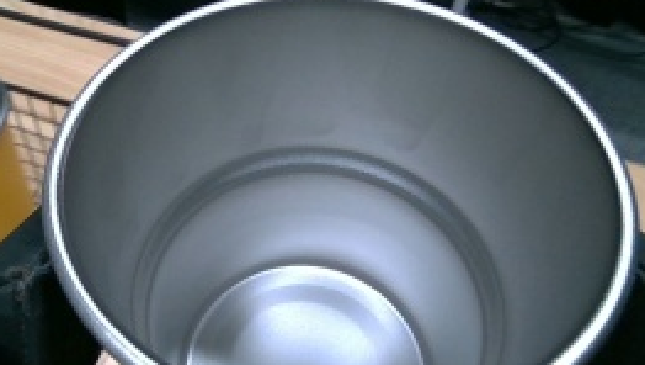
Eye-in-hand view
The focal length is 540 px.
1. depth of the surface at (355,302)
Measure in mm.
The depth is 122 millimeters.
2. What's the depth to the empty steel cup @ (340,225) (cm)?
Close to 11.8 centimeters.
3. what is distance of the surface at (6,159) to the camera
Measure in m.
0.183 meters.
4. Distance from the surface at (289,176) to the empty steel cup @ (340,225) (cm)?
Roughly 1.7 centimeters.
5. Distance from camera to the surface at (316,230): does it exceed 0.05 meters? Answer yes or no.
Yes.
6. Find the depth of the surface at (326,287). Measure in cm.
12.4 centimeters.
